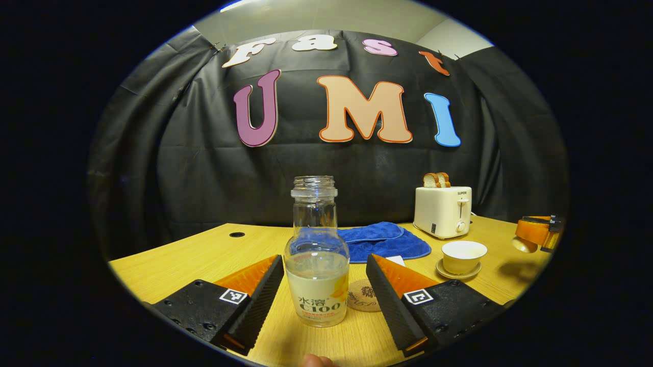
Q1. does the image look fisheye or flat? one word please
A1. fisheye

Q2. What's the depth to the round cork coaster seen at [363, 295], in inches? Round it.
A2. 7

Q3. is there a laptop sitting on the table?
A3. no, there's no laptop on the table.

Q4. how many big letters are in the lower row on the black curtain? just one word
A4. three

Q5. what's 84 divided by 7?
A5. 84 divided by 7 is 12.

